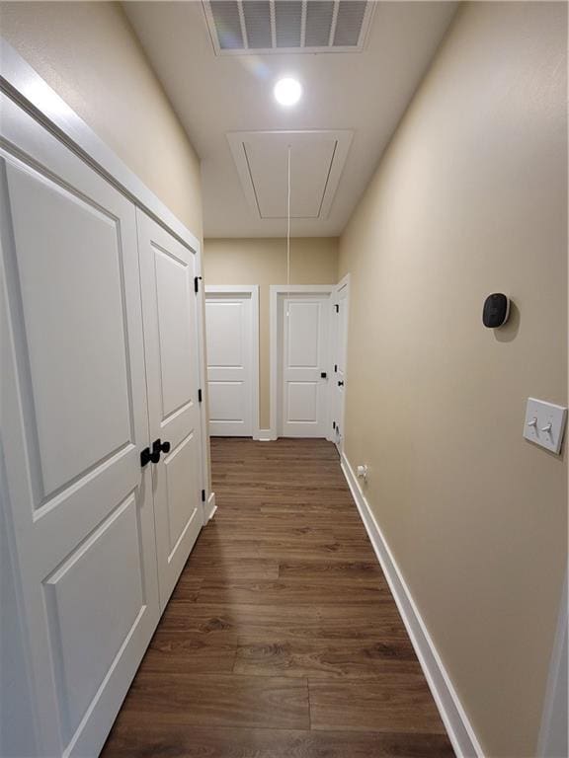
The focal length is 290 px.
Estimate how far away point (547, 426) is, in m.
0.673
